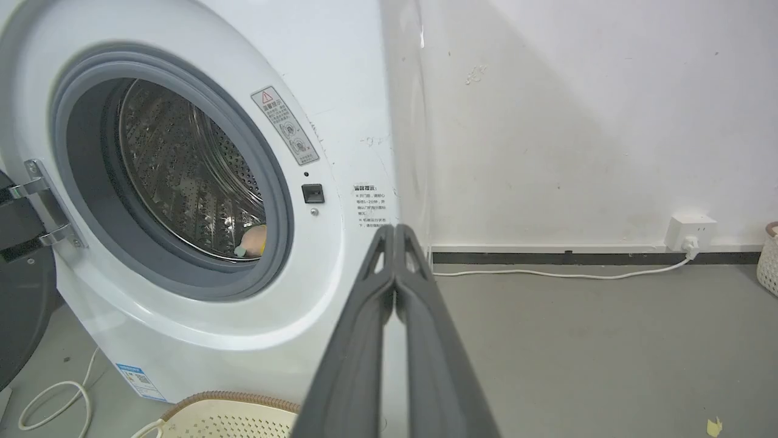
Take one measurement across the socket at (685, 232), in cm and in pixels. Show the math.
Real size ≈ 12.3 cm
Opposite edges: (667, 232), (715, 232)
Size in the image = 715 - 667 = 48 px
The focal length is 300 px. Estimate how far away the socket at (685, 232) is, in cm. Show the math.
Depth = focal length × real size / size in the image = 300 × 12.3 / 48 = 76.9 cm
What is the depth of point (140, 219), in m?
0.474
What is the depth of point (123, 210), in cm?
45.3
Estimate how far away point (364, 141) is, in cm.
26.8
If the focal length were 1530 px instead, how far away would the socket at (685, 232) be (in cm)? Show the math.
Depth = focal length × real size / size in the image = 1530 × 12.3 / 48 = 392.1 cm
